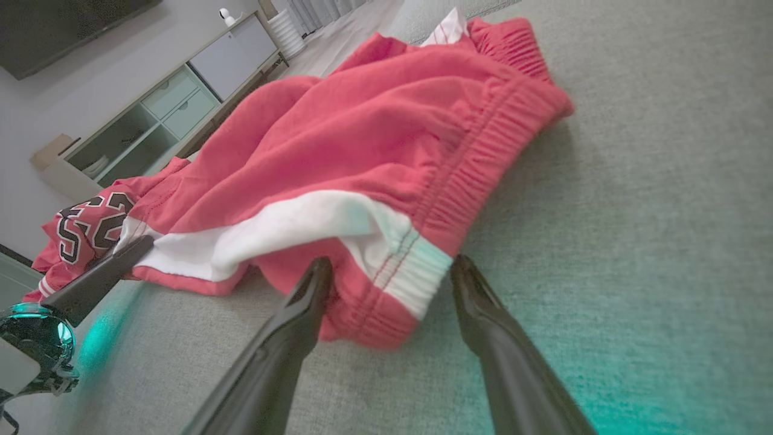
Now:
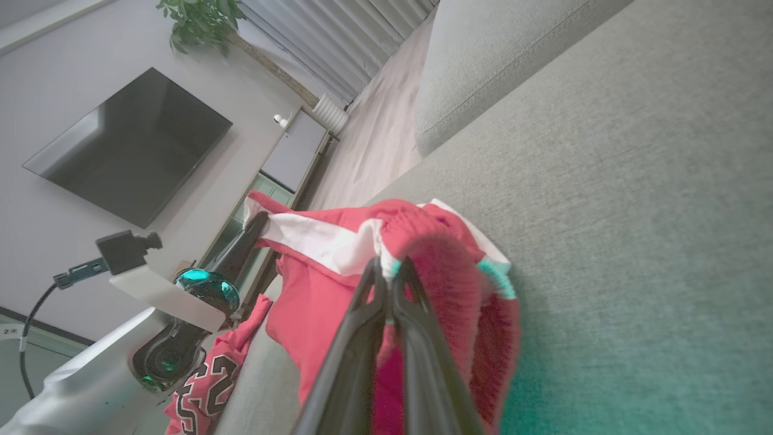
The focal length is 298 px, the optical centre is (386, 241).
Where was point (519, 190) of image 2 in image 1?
hidden
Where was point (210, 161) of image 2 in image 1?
[127, 30]
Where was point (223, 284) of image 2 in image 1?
moved
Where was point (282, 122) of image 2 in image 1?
[229, 19]
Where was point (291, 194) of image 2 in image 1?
[218, 102]
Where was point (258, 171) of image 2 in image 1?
[186, 63]
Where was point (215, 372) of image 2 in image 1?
[111, 205]
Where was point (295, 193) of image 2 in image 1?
[223, 102]
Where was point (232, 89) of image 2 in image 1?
out of view
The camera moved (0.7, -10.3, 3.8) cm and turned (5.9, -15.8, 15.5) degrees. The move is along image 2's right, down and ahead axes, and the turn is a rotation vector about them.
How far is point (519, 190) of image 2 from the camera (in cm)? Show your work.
Match in image 1: hidden, so can't triangulate
Depth ≈ 16.8 cm
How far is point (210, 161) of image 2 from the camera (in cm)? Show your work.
Match in image 1: (127, 30)
Lens distortion: too large to triangulate
Depth ≈ 243.1 cm
